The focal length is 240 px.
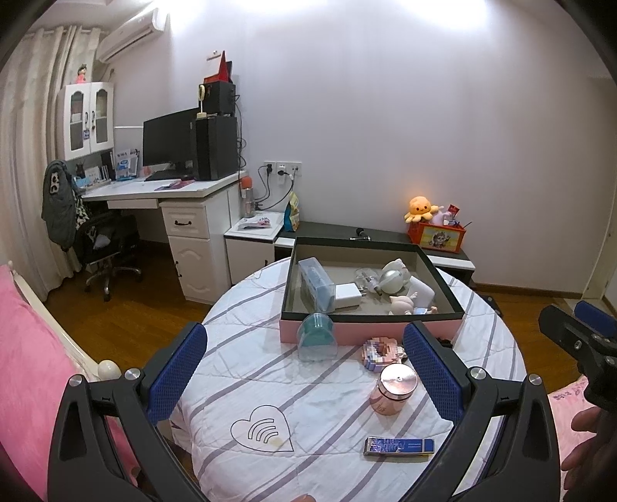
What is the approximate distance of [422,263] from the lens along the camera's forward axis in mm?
461

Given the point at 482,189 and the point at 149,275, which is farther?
the point at 149,275

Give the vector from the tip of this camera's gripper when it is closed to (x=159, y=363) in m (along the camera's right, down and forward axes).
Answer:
(-0.052, 0.005, -0.062)

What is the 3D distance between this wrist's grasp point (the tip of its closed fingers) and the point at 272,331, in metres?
0.231

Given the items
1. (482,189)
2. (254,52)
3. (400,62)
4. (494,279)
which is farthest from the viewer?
(494,279)

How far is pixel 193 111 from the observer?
1182mm

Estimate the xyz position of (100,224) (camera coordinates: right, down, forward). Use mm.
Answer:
(-1433, -208, 1225)

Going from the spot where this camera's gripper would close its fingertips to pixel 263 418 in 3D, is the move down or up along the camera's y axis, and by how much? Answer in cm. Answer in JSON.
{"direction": "down", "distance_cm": 14.7}

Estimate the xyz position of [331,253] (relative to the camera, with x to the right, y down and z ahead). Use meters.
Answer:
(0.062, -0.001, 0.508)

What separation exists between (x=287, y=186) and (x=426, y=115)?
1.001 m

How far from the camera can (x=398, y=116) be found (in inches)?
45.45

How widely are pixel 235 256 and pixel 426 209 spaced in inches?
44.86

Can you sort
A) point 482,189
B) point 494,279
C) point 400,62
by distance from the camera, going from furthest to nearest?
point 494,279 > point 482,189 > point 400,62

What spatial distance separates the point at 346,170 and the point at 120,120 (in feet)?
6.760

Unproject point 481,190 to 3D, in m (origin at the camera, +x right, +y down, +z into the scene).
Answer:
(1.203, -0.431, 1.226)

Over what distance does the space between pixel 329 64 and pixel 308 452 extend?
5.279 feet

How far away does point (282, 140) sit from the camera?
1354mm

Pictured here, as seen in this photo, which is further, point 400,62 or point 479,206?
point 479,206

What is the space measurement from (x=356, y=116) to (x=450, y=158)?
0.645 meters

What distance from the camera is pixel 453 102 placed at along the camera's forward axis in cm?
101.7

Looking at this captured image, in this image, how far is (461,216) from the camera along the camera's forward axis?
52.71 inches

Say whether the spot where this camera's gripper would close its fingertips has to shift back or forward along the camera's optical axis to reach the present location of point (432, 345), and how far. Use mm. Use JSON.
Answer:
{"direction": "back", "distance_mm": 49}

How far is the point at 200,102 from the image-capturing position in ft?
3.366

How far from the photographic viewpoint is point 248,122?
1328 mm

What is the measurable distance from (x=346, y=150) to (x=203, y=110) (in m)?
0.866

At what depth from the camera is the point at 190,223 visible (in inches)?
43.83
